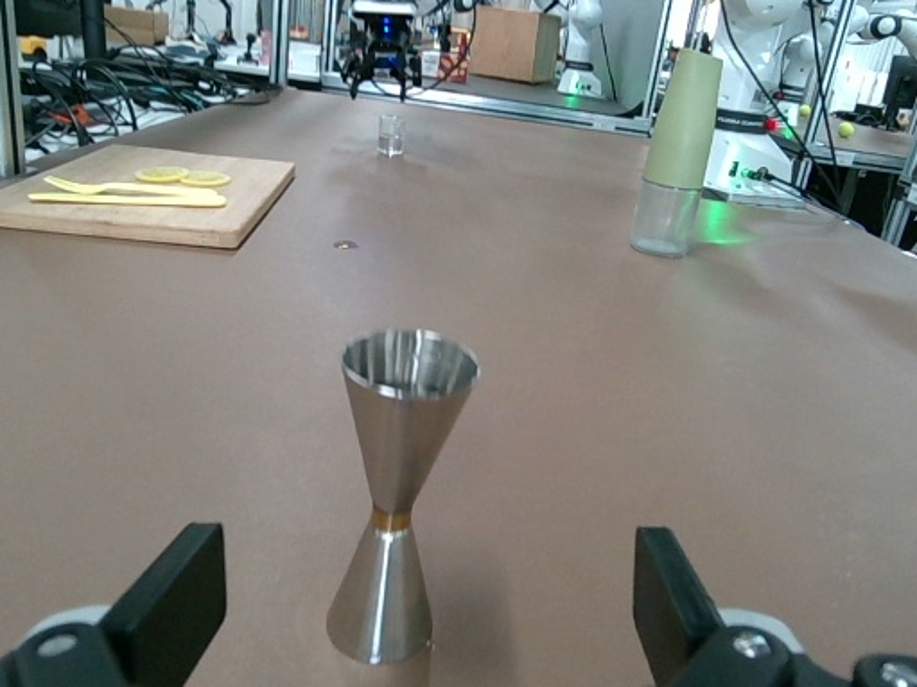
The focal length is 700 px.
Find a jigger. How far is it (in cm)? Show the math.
Pixel: (395, 494)
Edge pixels: (362, 662), (416, 329)
Size in pixels = √((416 − 362)² + (662 − 329)²) = 337 px
Real size ≈ 12.4 cm
Depth = focal length × real size ÷ size in pixels = 700 × 12.4 ÷ 337 = 25.8 cm
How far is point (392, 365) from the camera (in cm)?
24.8
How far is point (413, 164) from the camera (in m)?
1.143
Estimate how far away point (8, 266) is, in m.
0.545
